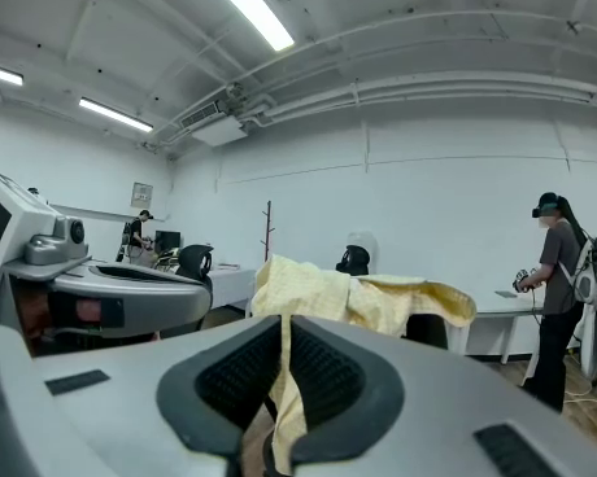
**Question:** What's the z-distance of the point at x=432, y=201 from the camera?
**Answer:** 1.775 meters.

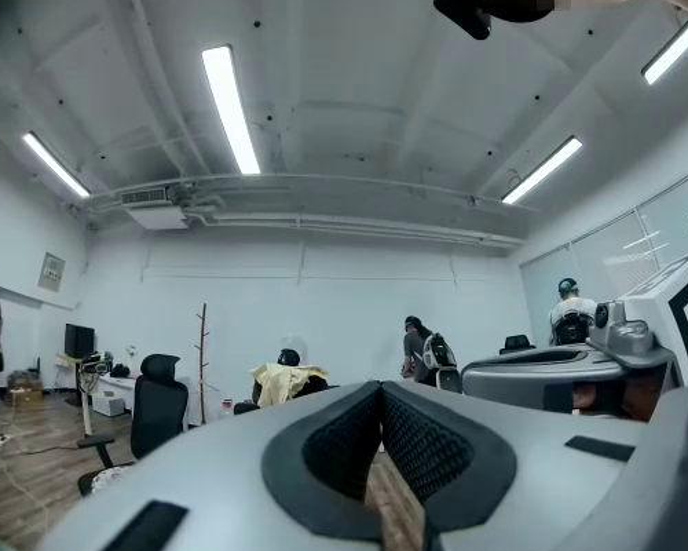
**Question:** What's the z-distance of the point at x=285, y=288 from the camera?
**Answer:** 2.833 meters.

